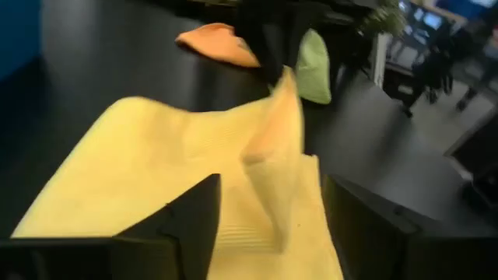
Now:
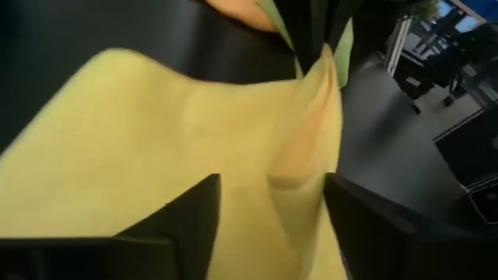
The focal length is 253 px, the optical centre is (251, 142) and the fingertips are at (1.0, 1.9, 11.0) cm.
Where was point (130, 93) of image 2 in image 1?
[142, 127]
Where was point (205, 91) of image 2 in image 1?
[199, 118]
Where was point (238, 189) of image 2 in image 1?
[232, 188]
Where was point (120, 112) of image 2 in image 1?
[134, 141]
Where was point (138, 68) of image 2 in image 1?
[146, 108]
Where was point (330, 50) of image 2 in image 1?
[289, 70]
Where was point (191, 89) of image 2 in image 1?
[188, 118]
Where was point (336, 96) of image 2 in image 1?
[294, 99]
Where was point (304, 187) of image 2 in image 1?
[269, 159]
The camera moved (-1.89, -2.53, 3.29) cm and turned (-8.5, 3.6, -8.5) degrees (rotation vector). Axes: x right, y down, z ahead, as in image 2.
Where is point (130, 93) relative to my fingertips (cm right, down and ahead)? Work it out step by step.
Match in image 1: (142, 127)
Lens distortion: small
With the camera's turn undone = (142, 127) rotated by (8.5, -3.6, 8.5) degrees = (126, 70)
Disparity in y = 70 − 93 = -23 px
Pixels from centre = 70 − 142 = -72 px
Depth = (focal length × move down − pixels from centre × move ahead) ÷ disparity = (253 × (-2.53) − (-72) × 3.29) ÷ (-23) = (-640.09 − (-236.88)) ÷ (-23) = -403.21 ÷ (-23) = 17.5 cm
Right of the camera = (x − centre x) × depth ÷ focal length = (130 − 251) × 17.5 ÷ 253 = -8.4 cm
Down from the camera = (y − centre y) × depth ÷ focal length = (93 − 142) × 17.5 ÷ 253 = -3.4 cm
Offset = (right, down, depth) − fingertips = (-8.4, -3.4, 17.5) − (1.0, 1.9, 11.0) = (-9.4, -5.3, 6.5) cm
Would closing now pinch that exact spot? no
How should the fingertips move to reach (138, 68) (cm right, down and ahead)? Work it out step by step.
Match in image 1: (146, 108)
Lens distortion: small
With the camera's turn undone = (146, 108) rotated by (8.5, -3.6, 8.5) degrees = (132, 50)
Disparity in y = 50 − 68 = -18 px
Pixels from centre = 50 − 142 = -92 px
Depth = (focal length × move down − pixels from centre × move ahead) ÷ disparity = (253 × (-2.53) − (-92) × 3.29) ÷ (-18) = (-640.09 − (-302.68)) ÷ (-18) = -337.41 ÷ (-18) = 18.7 cm
Right of the camera = (x − centre x) × depth ÷ focal length = (138 − 251) × 18.7 ÷ 253 = -8.4 cm
Down from the camera = (y − centre y) × depth ÷ focal length = (68 − 142) × 18.7 ÷ 253 = -5.5 cm
Offset = (right, down, depth) − fingertips = (-8.4, -5.5, 18.7) − (1.0, 1.9, 11.0) = (-9.4, -7.4, 7.7) cm
Would closing now pinch that exact spot? no
